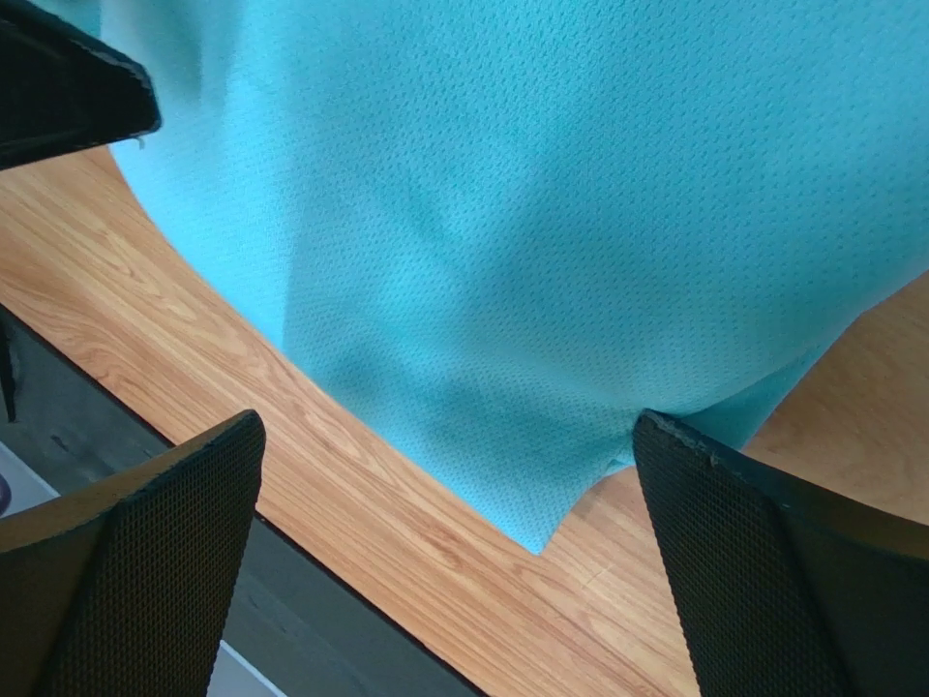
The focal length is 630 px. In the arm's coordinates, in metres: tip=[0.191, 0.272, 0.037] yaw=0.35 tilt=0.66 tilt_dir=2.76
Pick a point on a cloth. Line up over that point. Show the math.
Cloth: at (553, 211)
Going straight down, the gripper lands at: (462, 410)
Error right in the picture: about 0.022 m
Error up in the picture: about 0.053 m
Picture right, in the arm's axes = (cos(yaw), sin(yaw)) = (cos(0.35), sin(0.35)) = (0.939, 0.343)
Picture up, in the arm's axes = (-sin(yaw), cos(yaw)) = (-0.343, 0.939)
Move = error right * picture right + error up * picture up = 0.022 * (0.939, 0.343) + 0.053 * (-0.343, 0.939) = (0.002, 0.057) m
Target = tip + move = (0.191, 0.272) + (0.002, 0.057) = (0.193, 0.329) m
Length of the move = sqrt(0.002^2 + 0.057^2) = 0.057 m
Lined up before the move (within 0.02 m)? 0.057 >= 0.02, so no
